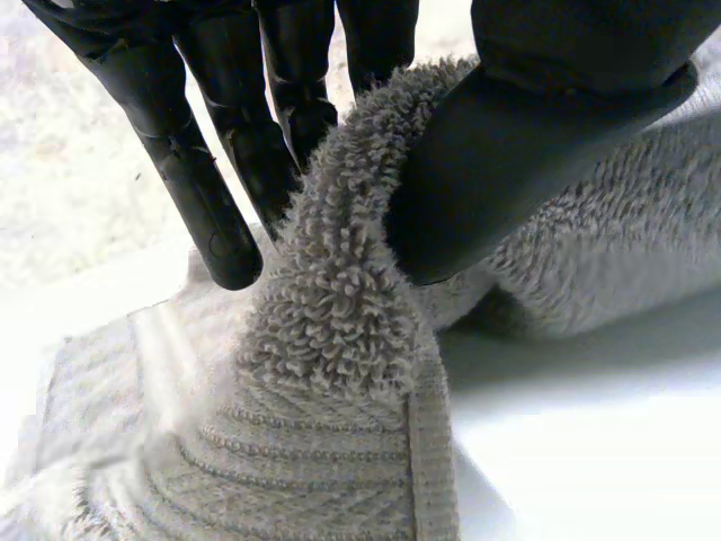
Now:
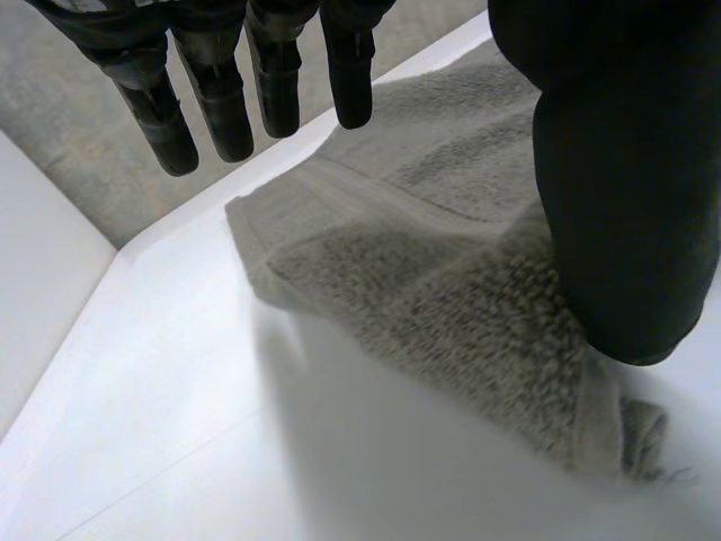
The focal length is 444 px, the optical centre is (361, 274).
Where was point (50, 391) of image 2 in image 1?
out of view
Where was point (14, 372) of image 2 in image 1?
out of view
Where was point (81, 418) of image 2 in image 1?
out of view
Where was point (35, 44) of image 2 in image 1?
out of view
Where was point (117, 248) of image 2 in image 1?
out of view
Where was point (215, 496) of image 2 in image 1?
out of view
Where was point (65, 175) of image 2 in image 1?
out of view
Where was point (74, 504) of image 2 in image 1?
out of view
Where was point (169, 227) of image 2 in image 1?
out of view
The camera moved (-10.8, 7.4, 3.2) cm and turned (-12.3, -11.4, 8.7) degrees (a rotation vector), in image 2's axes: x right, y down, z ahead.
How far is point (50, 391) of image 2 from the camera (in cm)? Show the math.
Match in image 1: out of view, so can't triangulate
Depth ≈ 33.2 cm
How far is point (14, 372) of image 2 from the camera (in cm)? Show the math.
Match in image 1: out of view, so can't triangulate
Depth ≈ 35.2 cm
